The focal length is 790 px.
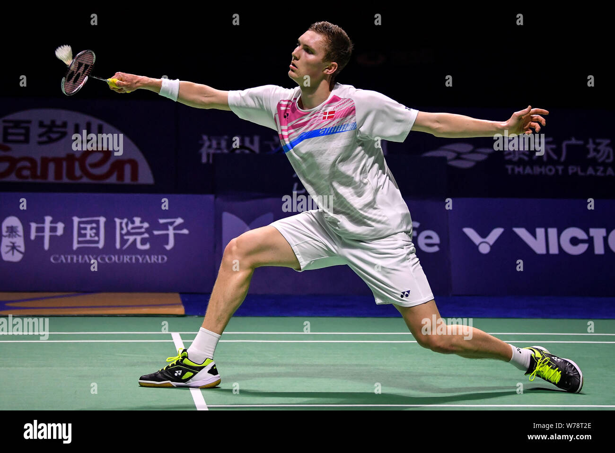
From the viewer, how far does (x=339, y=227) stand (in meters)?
3.79

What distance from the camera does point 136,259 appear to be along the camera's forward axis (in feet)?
27.0

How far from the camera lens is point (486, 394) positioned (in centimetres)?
390

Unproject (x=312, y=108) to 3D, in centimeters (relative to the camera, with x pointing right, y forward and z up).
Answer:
(2, 374, 56)

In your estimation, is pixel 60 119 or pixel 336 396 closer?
pixel 336 396

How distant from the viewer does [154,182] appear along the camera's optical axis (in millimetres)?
10789

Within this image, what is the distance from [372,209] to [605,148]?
851 cm

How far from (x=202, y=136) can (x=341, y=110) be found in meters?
7.40

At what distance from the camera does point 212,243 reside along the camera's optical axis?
27.4 feet

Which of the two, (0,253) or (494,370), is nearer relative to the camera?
(494,370)

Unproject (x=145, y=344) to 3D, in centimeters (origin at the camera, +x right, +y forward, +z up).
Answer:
(-110, 533, -80)

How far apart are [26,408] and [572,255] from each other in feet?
21.7

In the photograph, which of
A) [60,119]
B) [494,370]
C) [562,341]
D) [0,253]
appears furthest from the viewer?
[60,119]

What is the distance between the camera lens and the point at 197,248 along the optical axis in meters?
8.35

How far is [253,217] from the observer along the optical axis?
27.0ft

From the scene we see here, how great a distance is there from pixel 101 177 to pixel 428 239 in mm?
4691

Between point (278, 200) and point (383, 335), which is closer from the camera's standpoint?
point (383, 335)

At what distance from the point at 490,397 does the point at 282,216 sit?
463cm

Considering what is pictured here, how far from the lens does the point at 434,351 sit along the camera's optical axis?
3.70 m

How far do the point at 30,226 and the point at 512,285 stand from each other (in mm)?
5124

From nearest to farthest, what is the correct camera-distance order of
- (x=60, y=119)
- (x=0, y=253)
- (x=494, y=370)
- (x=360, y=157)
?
(x=360, y=157)
(x=494, y=370)
(x=0, y=253)
(x=60, y=119)

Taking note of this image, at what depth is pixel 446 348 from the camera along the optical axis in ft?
12.1

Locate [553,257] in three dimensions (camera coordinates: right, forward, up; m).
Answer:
(2.67, 8.52, -0.34)
